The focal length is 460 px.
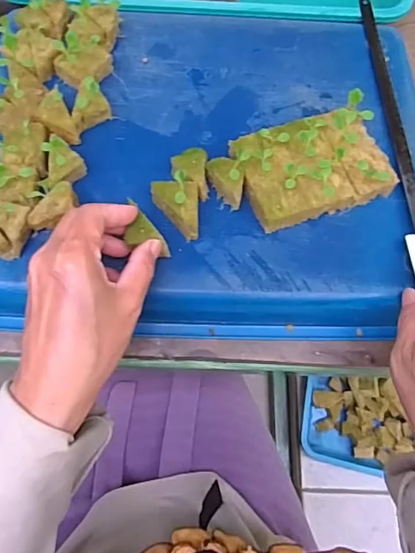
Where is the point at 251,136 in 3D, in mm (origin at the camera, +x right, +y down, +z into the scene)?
(35, -112, 354)

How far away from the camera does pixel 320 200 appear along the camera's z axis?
342mm

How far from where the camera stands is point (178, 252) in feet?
1.117

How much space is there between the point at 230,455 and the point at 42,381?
0.372m

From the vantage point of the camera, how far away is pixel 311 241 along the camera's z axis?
0.351 meters

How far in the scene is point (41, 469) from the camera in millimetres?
258

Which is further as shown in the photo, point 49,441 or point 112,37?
point 112,37

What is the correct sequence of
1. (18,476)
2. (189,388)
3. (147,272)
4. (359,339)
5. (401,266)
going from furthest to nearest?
(189,388), (359,339), (401,266), (147,272), (18,476)

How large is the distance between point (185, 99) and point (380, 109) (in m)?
0.168

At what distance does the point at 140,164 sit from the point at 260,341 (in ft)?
0.561

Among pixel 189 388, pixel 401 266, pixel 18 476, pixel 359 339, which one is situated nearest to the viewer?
pixel 18 476

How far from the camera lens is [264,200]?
1.106 ft

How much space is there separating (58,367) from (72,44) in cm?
25.1

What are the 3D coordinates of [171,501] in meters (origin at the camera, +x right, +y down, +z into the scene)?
(-0.037, 0.228, 0.514)

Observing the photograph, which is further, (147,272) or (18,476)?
(147,272)

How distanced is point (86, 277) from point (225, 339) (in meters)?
0.151

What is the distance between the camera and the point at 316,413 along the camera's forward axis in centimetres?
99.6

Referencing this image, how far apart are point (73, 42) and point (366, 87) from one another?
25.3 cm

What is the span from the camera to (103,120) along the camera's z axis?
367mm

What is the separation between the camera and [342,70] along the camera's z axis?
1.306 ft

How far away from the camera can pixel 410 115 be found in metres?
0.383

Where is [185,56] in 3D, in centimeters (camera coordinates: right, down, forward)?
(-2.0, -19.9, 39.3)

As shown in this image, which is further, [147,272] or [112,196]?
[112,196]
